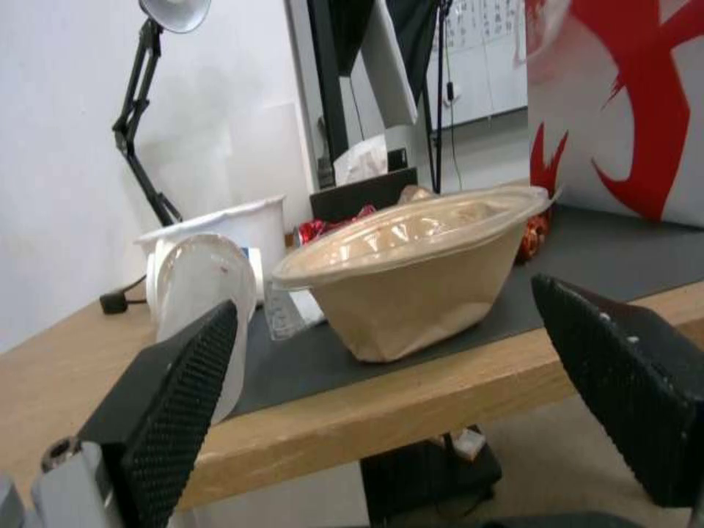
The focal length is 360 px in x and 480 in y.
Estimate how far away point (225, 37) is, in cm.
76.3
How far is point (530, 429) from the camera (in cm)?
133.2
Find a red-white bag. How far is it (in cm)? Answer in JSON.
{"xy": [617, 64], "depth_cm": 38.1}
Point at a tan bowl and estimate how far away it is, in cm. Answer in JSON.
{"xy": [414, 273], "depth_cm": 21.5}
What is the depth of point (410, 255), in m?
0.197
